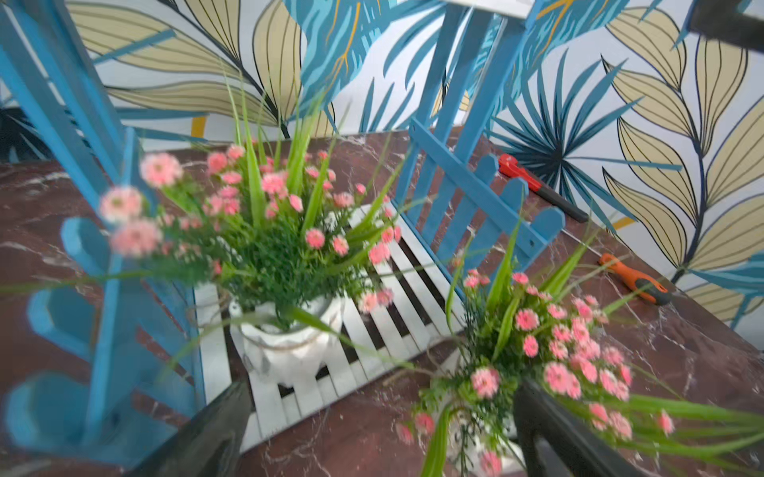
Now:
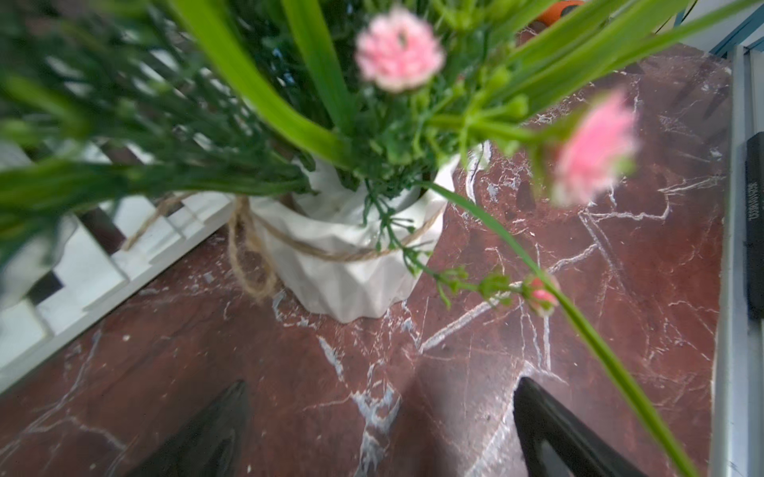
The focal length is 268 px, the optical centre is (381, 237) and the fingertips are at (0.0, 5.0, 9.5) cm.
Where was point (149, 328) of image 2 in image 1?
[354, 417]
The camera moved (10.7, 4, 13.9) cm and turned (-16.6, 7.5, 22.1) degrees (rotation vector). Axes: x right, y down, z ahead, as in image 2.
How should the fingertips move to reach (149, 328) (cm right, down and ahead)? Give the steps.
Same point in image 1: (354, 417)
Lens distortion: small
With the camera's turn undone = (354, 417) rotated by (16.6, -7.5, -22.1) degrees = (372, 326)
Shift in x = 372 - 149 = 223 px
Pixels from centre = 372 - 381 = -9 px
Depth = (focal length * move right - pixels from centre * move ahead) / shift = (268 * 10.7 - (-9) * 13.9) / 223 = (2867.6 - (-125.1)) / 223 = 2992.7 / 223 = 13.4 cm
Right of the camera ≈ -11.6 cm
Down from the camera ≈ 4.4 cm
Offset = (right, down, depth) - fingertips = (-11.6, 4.4, 13.4) - (0.0, 5.0, 9.5) = (-11.6, -0.6, 3.9) cm
Between the fingers? no
